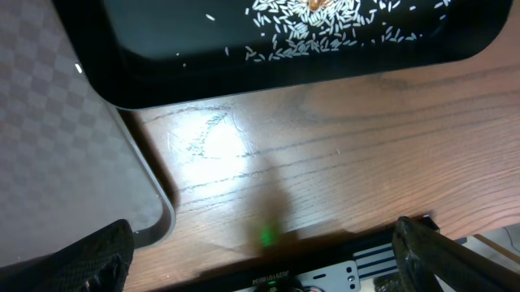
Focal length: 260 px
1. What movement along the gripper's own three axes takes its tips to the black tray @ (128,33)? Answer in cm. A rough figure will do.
9 cm left; 7 cm up; 13 cm forward
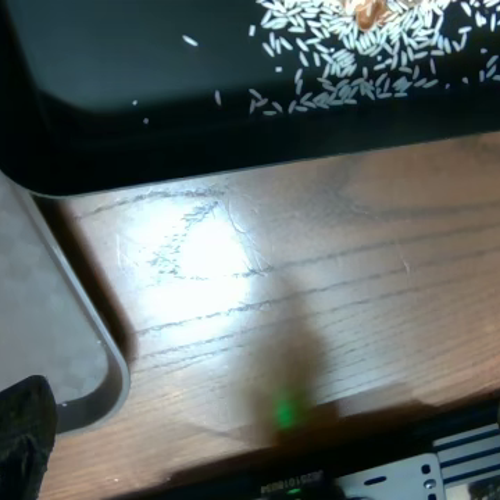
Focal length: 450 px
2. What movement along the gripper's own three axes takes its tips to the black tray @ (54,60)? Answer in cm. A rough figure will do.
9 cm left; 6 cm up; 13 cm forward
